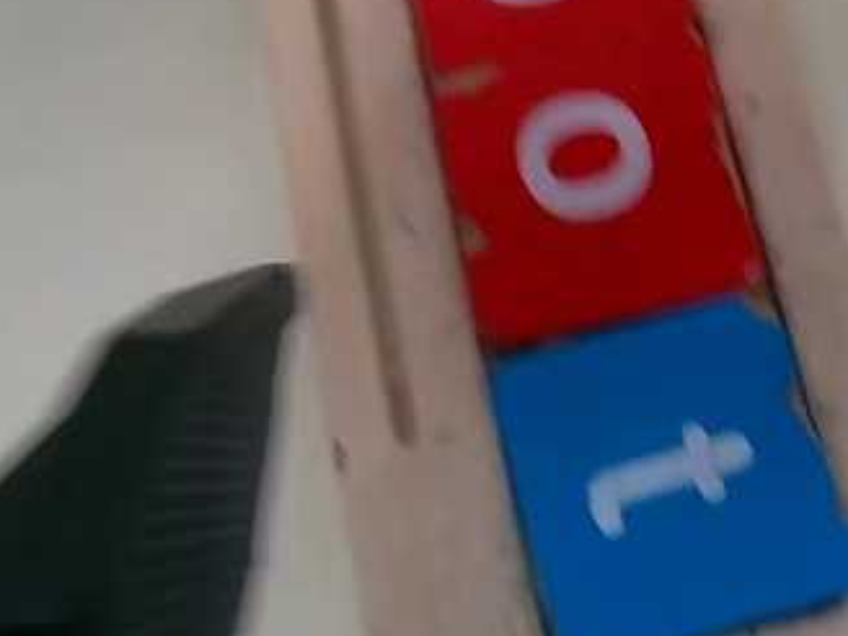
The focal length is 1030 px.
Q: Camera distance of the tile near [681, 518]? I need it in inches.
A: Its depth is about 4.0 in.
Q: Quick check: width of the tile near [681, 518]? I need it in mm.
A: The tile near [681, 518]: about 31 mm.
